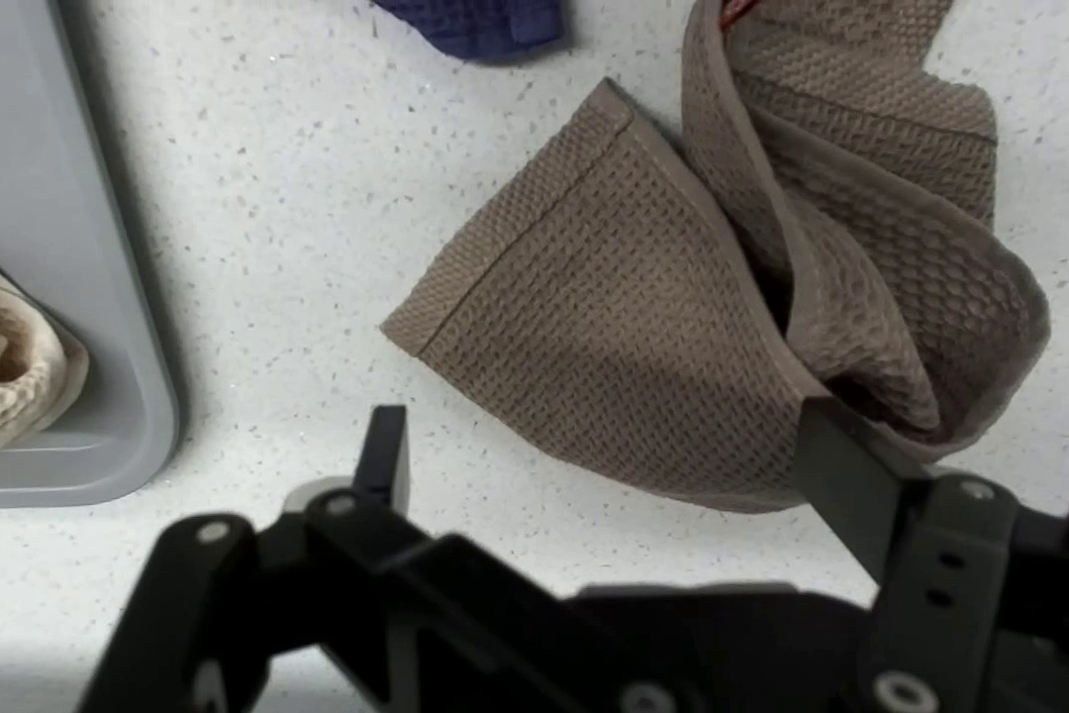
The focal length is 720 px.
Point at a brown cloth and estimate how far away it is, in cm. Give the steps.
Pixel: (660, 295)
Endpoints: (589, 469), (958, 85)
Size in pixels = sqrt((958 - 589)**2 + (469 - 85)**2) = 533 px
Real size ~ 16.8 cm
Depth = focal length * real size / size in pixels = 720 * 16.8 / 533 = 22.7 cm
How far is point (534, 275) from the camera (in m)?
0.25
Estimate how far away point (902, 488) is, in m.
0.12
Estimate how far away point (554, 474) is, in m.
0.33
